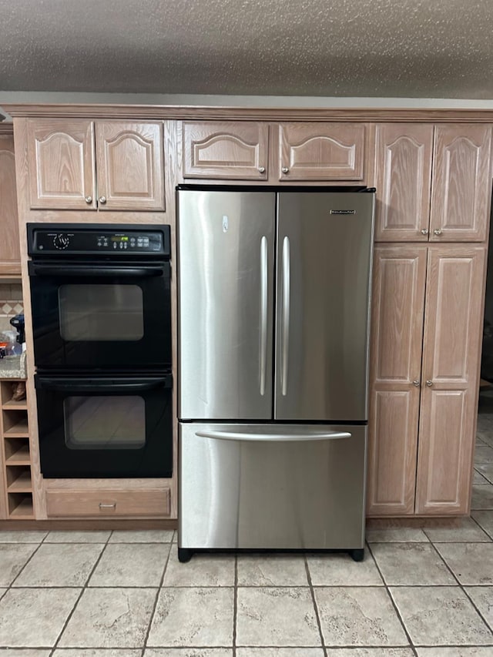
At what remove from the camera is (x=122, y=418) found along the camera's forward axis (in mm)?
2301

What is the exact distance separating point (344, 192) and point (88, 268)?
4.10ft

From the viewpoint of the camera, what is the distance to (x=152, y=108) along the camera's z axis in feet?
6.97

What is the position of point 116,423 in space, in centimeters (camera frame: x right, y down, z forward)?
(-66, 48, 230)

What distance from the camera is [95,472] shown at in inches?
90.9

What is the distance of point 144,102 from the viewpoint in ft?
9.27

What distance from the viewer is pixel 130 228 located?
219 centimetres

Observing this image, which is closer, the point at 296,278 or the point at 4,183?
the point at 296,278

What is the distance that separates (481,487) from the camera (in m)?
3.03

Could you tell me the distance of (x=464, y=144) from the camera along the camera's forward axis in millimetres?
2203

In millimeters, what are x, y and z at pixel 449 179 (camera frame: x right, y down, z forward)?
(994, -732, 2217)

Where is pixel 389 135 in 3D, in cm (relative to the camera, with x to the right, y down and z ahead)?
(69, -93, 219)

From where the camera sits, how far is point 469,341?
90.6 inches

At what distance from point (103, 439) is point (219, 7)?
2.06 m

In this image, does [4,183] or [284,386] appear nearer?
[284,386]

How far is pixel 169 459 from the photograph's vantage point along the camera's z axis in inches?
91.0

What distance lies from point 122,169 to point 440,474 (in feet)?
7.34

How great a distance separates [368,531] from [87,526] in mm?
1519

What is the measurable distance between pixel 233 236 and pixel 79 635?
67.1 inches

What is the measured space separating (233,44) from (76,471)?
227 cm
